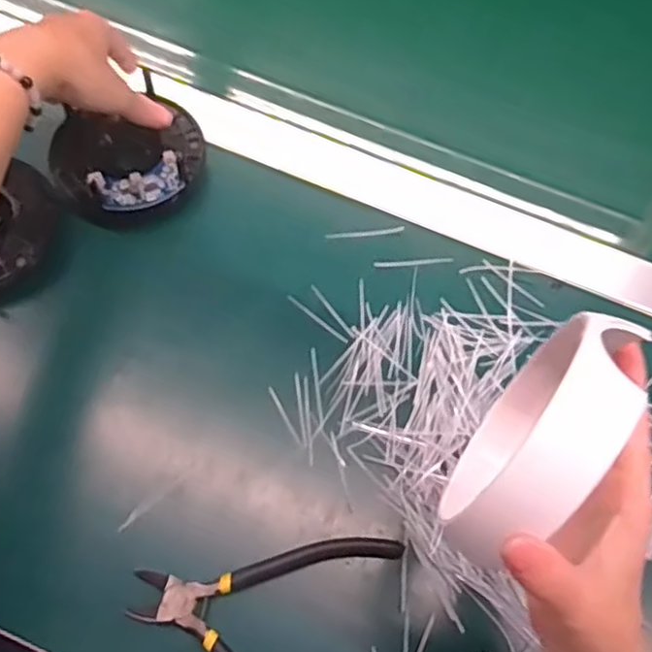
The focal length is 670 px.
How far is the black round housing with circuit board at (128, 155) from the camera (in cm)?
45.9
